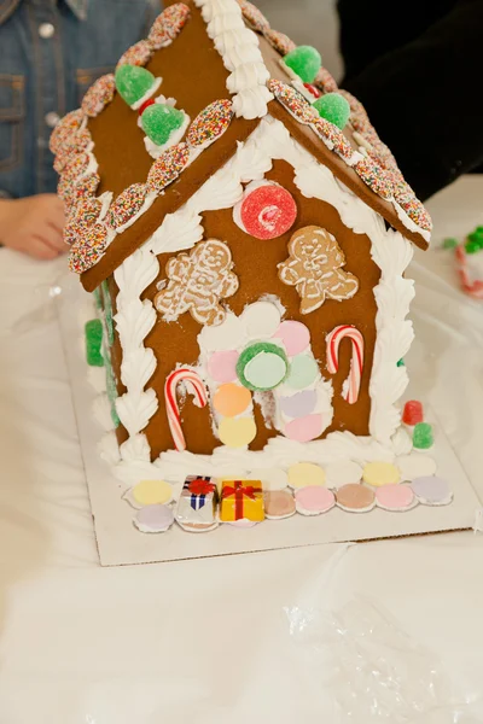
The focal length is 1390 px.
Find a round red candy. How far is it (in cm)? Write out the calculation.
Position in the image: (267, 211)
Endpoints: (236, 219), (295, 204)
Span in the image = √((295 − 236)² + (219 − 204)²) = 61 px
True span ≈ 3.8 cm
Distance from the camera = focal length × true span / span in the image = 1390 × 3.8 / 61 = 86.6 cm
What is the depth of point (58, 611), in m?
0.84
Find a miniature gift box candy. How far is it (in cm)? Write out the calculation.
Position in the image: (198, 504)
Endpoints: (195, 530), (202, 477)
Span in the image = √((202 − 195)² + (530 − 477)²) = 53 px
True span ≈ 3.6 cm
Distance from the camera = focal length × true span / span in the image = 1390 × 3.6 / 53 = 94.4 cm
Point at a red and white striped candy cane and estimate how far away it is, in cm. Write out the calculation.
Position in the image: (354, 361)
Endpoints: (341, 325), (353, 403)
Span in the image = √((353 − 341)² + (403 − 325)²) = 79 px
True span ≈ 5.4 cm
Distance from the camera = focal length × true span / span in the image = 1390 × 5.4 / 79 = 95.0 cm
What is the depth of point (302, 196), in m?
0.88
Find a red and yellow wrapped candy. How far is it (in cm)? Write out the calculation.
Position in the image: (242, 501)
Endpoints: (221, 500), (262, 502)
Span in the image = √((262 − 221)² + (502 − 500)²) = 41 px
True span ≈ 2.8 cm
Distance from the camera = focal length × true span / span in the image = 1390 × 2.8 / 41 = 94.9 cm
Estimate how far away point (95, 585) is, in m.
0.86
